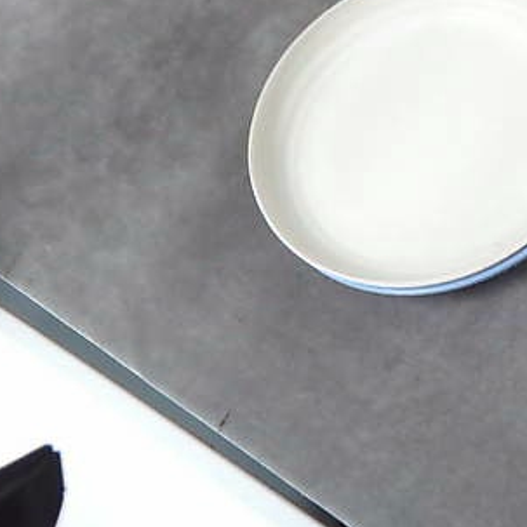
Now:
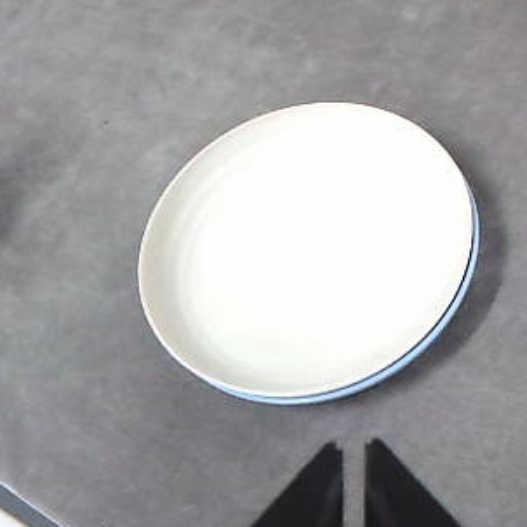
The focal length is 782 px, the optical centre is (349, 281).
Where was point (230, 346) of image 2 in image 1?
[343, 235]
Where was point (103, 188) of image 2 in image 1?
[209, 72]
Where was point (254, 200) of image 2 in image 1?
[365, 80]
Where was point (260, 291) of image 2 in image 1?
[372, 177]
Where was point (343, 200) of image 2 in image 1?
[460, 77]
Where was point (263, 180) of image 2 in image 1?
[374, 57]
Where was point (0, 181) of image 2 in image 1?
[109, 68]
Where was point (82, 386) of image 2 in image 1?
[198, 275]
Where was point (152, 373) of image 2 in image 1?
[265, 262]
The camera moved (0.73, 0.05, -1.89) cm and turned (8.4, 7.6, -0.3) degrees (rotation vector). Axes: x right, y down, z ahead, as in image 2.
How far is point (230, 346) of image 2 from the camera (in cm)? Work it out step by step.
Same point in image 1: (343, 235)
Lens distortion: small
Corrected for the turn = (343, 235) rotated by (-8.4, -7.6, 0.3) degrees = (238, 350)
Disparity in x = 238 - 230 = 8 px, too small to triangulate
Depth by eye ≈ 45.9 cm
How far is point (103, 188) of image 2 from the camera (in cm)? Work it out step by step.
Same point in image 1: (209, 72)
Lens distortion: small
Corrected for the turn = (209, 72) rotated by (-8.4, -7.6, 0.3) degrees = (105, 185)
Disparity in y = 185 - 188 = -3 px, too small to triangulate
Depth by eye ≈ 57.3 cm
